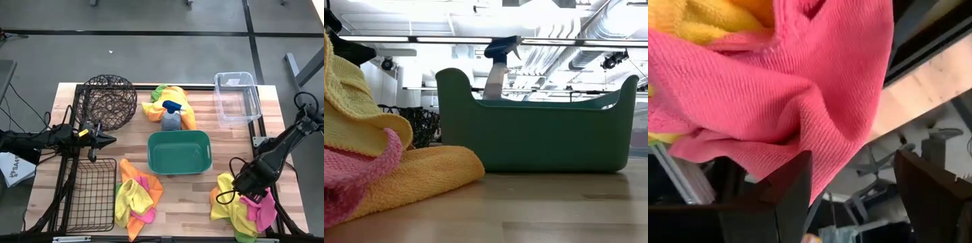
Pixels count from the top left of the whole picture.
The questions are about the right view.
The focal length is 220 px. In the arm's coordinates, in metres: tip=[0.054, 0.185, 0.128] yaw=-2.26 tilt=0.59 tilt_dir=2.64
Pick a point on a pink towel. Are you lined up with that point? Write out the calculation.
Pink towel: pixel (771, 94)
Going straight down, the gripper lands at: (840, 72)
Gap right in the picture ≈ -0.045 m
Gap up in the picture ≈ -0.001 m
Picture right, in the arm's axes = (cos(yaw), sin(yaw)) = (cos(-2.26), sin(-2.26)) = (-0.636, -0.772)
Picture up, in the arm's axes = (-sin(yaw), cos(yaw)) = (0.772, -0.636)
Move = gap right × picture right + gap up × picture up = -0.045 × (-0.636, -0.772) + (-0.001) × (0.772, -0.636) = (0.028, 0.035) m
Target = tip + move = (0.054, 0.185) + (0.028, 0.035) = (0.082, 0.220) m
Length of the move = √(0.028² + 0.035²) = 0.045 m
Lined up (within 0.02 m)? 0.045 ≥ 0.02, so no
